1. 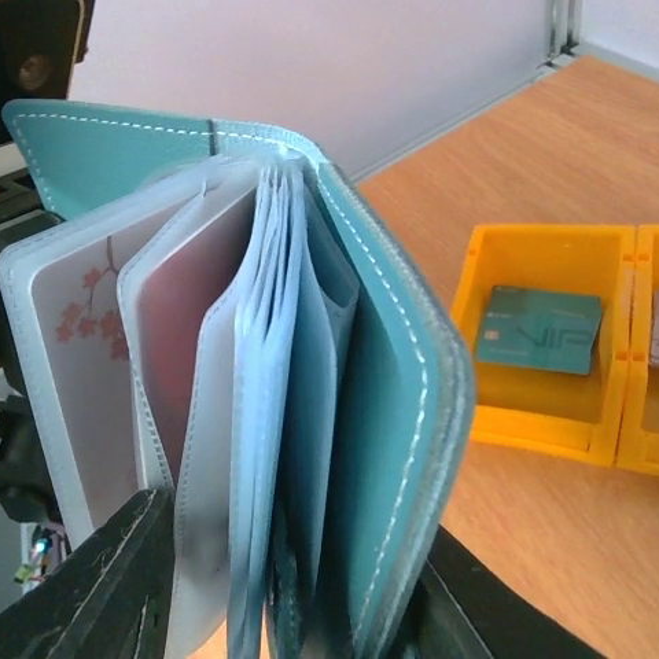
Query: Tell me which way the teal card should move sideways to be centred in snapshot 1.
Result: Left
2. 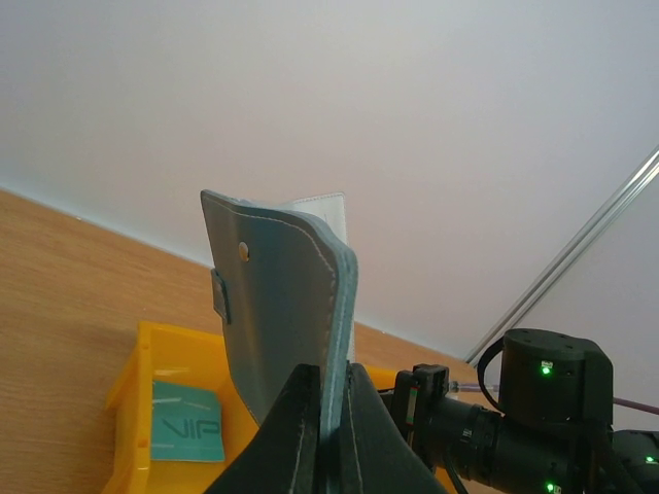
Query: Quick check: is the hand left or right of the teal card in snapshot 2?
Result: Right
